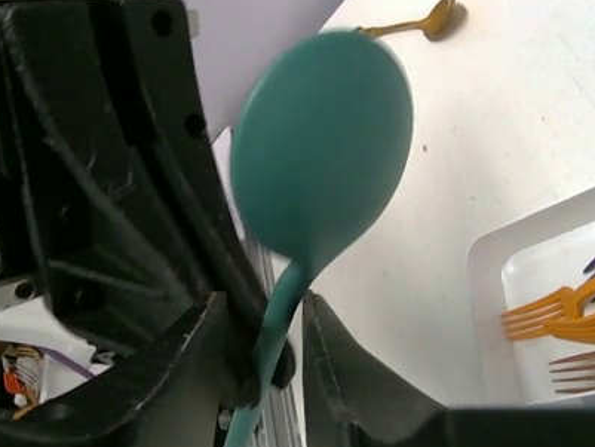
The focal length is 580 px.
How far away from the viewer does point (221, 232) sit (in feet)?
0.55

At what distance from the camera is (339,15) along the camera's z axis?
637 mm

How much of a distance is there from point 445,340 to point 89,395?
0.35m

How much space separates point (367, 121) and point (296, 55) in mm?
19

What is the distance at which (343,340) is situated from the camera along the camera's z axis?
0.354ft

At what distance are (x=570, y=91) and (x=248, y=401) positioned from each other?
0.32m

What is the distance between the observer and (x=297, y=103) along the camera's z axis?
0.10 m

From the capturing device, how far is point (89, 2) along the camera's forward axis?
172 mm

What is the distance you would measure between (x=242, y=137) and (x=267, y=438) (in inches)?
18.23

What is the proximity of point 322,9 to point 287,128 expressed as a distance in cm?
60.8

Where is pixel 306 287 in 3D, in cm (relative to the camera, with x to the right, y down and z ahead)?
(0.2, 1.5, 13.3)

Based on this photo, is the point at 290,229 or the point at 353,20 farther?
the point at 353,20

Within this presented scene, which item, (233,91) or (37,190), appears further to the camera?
(233,91)

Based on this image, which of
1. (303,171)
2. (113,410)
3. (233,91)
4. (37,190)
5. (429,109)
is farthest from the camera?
(233,91)

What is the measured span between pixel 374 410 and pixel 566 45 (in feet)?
1.26

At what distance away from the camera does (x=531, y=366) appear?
33.8 cm

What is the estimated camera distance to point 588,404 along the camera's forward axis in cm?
29.9

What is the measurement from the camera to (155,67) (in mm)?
175

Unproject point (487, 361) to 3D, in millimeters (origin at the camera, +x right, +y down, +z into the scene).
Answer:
(110, 80, 336)

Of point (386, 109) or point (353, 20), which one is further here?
point (353, 20)

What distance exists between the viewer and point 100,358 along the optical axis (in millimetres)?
517

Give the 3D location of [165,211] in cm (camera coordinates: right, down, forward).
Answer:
(-3.7, -0.3, 16.3)

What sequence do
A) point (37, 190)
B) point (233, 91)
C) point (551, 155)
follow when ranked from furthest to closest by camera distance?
point (233, 91) > point (551, 155) > point (37, 190)
